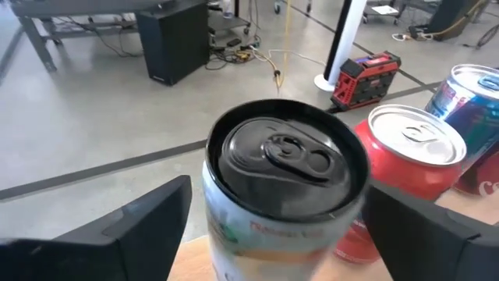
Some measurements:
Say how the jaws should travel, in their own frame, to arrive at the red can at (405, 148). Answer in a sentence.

The fingertips need to go 7.7 centimeters right, 0.4 centimeters up and 3.5 centimeters forward.

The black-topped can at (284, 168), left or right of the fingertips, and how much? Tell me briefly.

Something like 0.2 centimeters right.

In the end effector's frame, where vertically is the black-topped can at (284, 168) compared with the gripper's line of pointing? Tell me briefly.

Roughly 1.5 centimeters up.

